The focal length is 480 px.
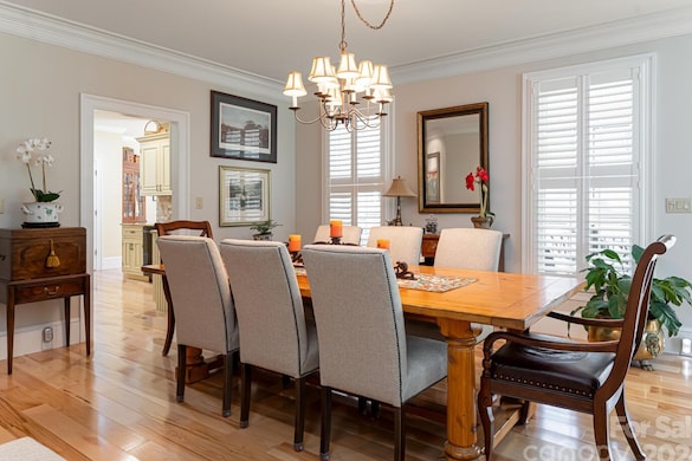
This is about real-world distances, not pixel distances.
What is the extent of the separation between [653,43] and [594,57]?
41 cm

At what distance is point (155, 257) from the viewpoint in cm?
612

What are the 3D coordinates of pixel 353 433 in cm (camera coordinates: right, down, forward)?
(4, 103, 240)

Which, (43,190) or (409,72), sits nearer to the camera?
(43,190)

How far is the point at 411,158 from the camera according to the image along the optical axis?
4932mm

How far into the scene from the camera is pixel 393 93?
199 inches

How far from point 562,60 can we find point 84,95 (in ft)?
13.2

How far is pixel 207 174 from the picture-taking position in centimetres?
496

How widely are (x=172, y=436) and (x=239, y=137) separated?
3.54 meters

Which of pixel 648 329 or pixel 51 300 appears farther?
pixel 51 300

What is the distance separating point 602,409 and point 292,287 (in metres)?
1.34

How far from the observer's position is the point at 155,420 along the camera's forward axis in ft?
8.40

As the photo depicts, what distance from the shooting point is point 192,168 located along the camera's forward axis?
481cm

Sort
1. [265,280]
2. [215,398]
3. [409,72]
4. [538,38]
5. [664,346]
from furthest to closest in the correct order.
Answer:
1. [409,72]
2. [538,38]
3. [664,346]
4. [215,398]
5. [265,280]

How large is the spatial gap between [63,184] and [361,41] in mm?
2754

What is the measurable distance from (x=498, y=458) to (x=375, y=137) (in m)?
3.69

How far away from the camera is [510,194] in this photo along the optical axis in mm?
4333

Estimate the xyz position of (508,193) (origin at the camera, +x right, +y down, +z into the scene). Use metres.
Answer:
(1.49, -0.34, 4.35)

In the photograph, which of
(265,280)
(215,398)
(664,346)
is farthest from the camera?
(664,346)

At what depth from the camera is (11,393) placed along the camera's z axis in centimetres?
294

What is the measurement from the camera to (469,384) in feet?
6.39

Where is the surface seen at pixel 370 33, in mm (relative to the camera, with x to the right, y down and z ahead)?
(207, -1635, 3957)
